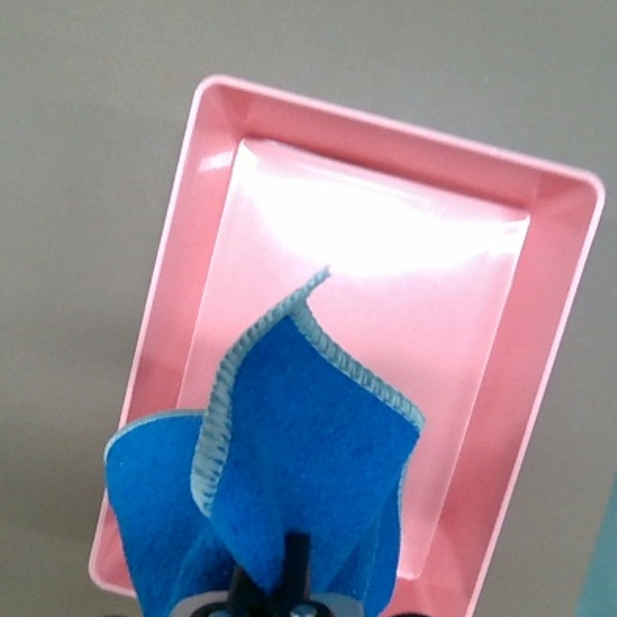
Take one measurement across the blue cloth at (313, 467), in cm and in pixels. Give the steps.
Physical size ≈ 9.1 cm
Edge pixels: (135, 586), (411, 403)
Apparent size = √((411 - 135)² + (586 - 403)²) = 331 px
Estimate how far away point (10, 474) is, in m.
0.479
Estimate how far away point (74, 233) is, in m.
0.452
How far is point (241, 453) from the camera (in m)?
0.137
